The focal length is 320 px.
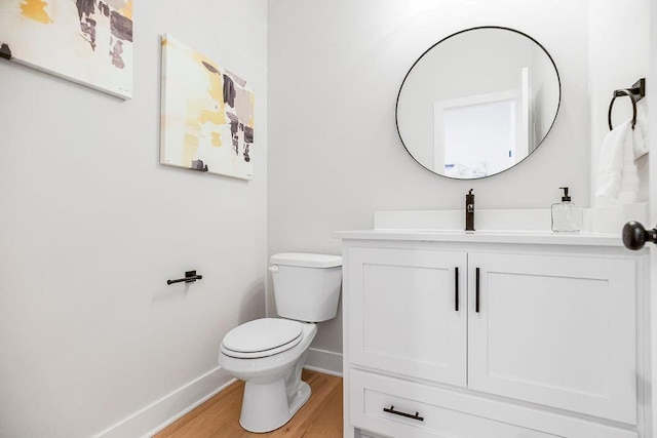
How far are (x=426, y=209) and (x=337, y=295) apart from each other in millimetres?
702

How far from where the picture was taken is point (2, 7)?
0.95 meters

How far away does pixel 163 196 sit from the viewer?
148cm

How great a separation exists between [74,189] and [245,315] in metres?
1.17

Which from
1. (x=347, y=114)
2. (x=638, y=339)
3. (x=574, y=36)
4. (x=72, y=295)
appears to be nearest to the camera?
(x=638, y=339)

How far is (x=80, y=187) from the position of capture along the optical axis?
1170 mm

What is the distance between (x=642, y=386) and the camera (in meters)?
0.89

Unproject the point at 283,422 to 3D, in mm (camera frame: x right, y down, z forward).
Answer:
(-210, 955, 1491)

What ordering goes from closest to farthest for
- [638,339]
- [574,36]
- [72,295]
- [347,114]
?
[638,339]
[72,295]
[574,36]
[347,114]

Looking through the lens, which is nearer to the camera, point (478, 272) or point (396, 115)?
point (478, 272)

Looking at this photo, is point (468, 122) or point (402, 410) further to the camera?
point (468, 122)

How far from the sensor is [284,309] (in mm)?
1786

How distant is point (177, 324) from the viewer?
154cm

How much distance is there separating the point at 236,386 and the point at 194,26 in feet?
6.49

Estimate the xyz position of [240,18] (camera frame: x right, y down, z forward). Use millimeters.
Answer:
(-540, -1231, 1951)

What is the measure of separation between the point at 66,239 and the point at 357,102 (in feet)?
5.13

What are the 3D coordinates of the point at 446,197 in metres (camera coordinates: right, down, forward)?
(0.62, -0.11, 1.69)

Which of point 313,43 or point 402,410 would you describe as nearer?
point 402,410

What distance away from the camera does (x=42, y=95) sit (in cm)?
106

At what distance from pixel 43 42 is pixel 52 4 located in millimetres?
135

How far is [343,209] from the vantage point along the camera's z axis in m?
1.94

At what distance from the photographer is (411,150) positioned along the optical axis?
5.76 ft

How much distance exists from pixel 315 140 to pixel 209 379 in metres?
1.52
